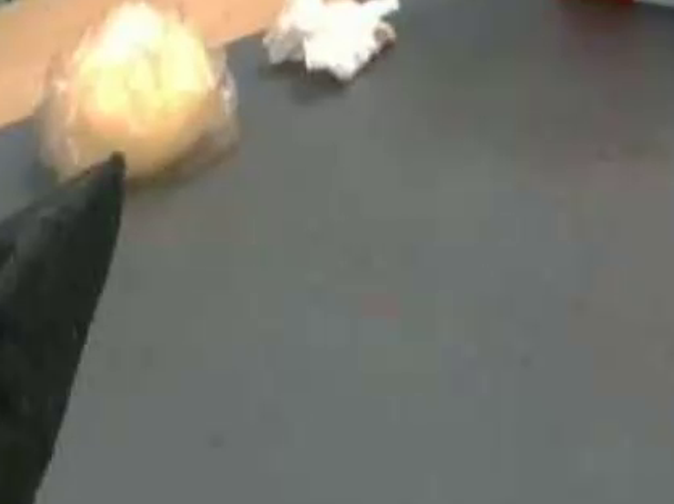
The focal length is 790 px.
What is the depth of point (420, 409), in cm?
24.2
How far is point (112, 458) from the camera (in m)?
0.240
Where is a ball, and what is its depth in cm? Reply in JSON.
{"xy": [137, 90], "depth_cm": 35.0}
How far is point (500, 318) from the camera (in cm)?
27.2
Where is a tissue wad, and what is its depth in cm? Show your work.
Position in the image: (331, 29)
Opposite edges: (278, 15), (387, 44)
Size in the image = sqrt((387 - 278)^2 + (44 - 15)^2) = 113 px
Real size ≈ 6.5 cm
Depth = focal length * real size / size in the image = 790 * 6.5 / 113 = 45.4 cm
